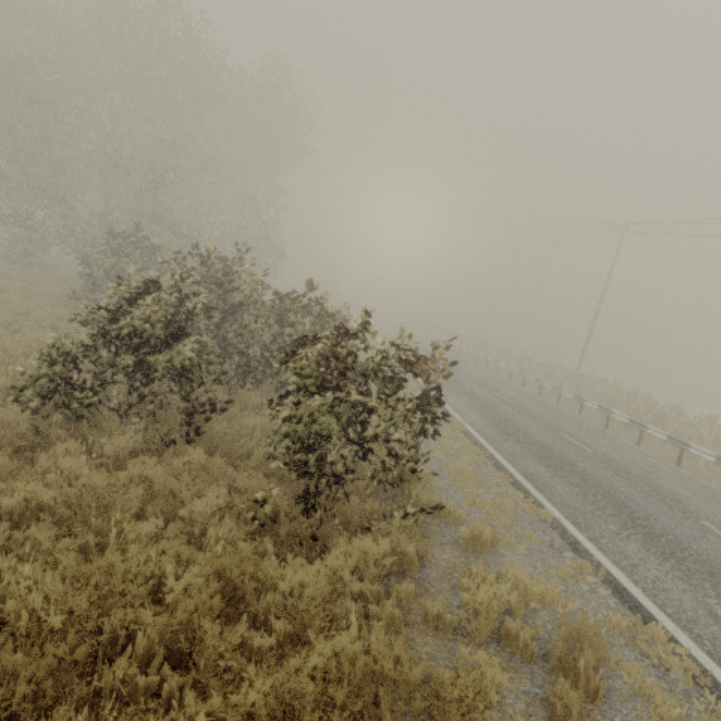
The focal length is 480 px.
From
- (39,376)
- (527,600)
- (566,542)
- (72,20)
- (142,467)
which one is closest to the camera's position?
(527,600)

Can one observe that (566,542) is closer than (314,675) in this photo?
No

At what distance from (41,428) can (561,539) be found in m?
8.32

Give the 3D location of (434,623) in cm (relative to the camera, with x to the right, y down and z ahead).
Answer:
(81, 277, 535)

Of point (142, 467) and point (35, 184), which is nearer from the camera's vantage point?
point (142, 467)

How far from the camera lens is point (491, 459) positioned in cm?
1161

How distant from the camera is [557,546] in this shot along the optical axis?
25.7 feet

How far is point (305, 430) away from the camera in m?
5.92

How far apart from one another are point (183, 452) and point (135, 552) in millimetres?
2709

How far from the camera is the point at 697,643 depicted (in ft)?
18.9

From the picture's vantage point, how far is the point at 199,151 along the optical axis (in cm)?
3048

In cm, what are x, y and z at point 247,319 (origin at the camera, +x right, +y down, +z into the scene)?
(-265, -102, 1145)

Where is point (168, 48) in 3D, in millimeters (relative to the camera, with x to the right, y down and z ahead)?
(-10677, -17433, 25723)

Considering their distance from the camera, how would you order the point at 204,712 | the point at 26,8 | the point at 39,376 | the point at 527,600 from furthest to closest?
the point at 26,8 > the point at 39,376 > the point at 527,600 > the point at 204,712

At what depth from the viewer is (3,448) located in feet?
21.7

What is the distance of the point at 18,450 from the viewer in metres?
7.00

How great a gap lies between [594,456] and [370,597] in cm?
1033

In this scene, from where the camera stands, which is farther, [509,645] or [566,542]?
[566,542]

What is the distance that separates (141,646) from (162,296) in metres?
5.23

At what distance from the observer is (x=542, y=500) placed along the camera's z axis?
30.8ft

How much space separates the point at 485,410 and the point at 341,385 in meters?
11.2

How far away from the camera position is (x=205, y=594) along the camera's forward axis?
4.47 meters
